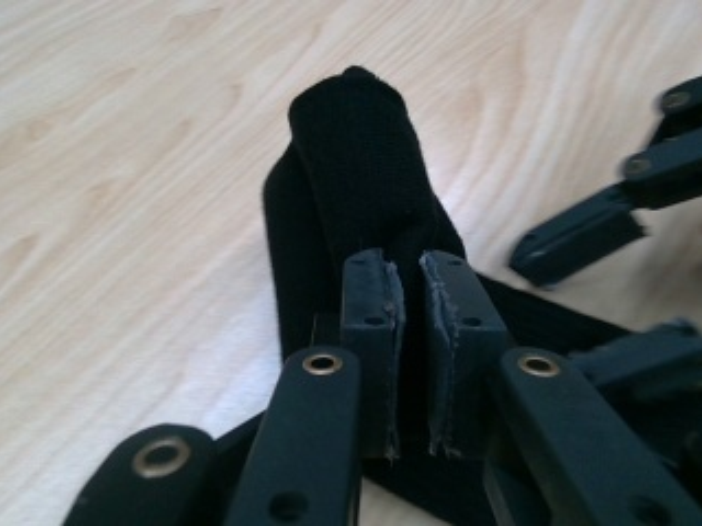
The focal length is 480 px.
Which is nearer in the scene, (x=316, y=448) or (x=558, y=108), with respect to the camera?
(x=316, y=448)

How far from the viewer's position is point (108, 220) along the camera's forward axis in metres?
0.198

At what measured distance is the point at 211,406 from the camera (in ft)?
0.500

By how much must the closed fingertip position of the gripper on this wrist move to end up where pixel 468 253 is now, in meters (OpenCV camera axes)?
(0.033, -0.011, 0.065)

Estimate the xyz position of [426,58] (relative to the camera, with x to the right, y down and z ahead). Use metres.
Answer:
(0.039, -0.106, 0.246)

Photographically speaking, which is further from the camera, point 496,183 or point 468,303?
point 496,183

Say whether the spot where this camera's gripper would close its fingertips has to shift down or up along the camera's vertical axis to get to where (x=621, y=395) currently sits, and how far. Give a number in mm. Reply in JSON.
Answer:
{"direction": "down", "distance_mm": 25}

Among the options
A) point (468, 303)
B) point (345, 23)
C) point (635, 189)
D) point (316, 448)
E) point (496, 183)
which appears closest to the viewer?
point (316, 448)

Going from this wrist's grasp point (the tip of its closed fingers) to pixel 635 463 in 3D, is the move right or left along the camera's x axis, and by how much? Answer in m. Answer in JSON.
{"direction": "right", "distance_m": 0.019}

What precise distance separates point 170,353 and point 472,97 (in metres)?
0.175

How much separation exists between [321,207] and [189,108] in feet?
0.539

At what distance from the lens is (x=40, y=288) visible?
181 mm

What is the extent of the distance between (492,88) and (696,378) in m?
0.161

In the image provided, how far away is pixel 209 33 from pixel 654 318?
260mm

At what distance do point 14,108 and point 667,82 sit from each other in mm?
323

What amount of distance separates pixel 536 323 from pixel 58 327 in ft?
0.547

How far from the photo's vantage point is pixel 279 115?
0.228 meters

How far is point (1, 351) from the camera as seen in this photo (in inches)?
6.57

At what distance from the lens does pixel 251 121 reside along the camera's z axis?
0.743 ft

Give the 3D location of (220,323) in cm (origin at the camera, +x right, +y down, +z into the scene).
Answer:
(-4.6, 2.1, 16.9)

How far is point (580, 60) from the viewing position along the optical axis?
0.238 m

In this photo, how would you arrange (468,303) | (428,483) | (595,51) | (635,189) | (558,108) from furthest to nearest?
1. (595,51)
2. (558,108)
3. (635,189)
4. (428,483)
5. (468,303)

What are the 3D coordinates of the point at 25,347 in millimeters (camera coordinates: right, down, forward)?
(-115, 30, 167)

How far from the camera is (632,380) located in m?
0.120

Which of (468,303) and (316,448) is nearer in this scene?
(316,448)

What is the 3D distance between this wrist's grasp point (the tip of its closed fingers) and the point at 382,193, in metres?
0.027

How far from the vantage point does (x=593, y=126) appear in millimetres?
212
